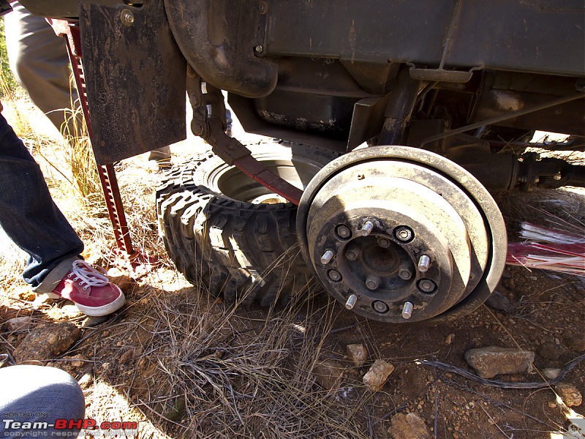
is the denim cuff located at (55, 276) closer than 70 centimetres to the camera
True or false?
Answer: False.
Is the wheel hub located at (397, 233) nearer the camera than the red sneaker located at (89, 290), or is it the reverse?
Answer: The wheel hub, it seems.
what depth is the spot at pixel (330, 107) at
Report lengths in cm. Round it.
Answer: Roughly 91 centimetres.
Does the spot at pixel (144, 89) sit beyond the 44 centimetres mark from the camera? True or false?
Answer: True.
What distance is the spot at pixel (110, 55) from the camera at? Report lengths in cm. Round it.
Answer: 75 centimetres or so.
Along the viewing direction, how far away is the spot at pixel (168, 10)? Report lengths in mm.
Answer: It's 752 millimetres away.
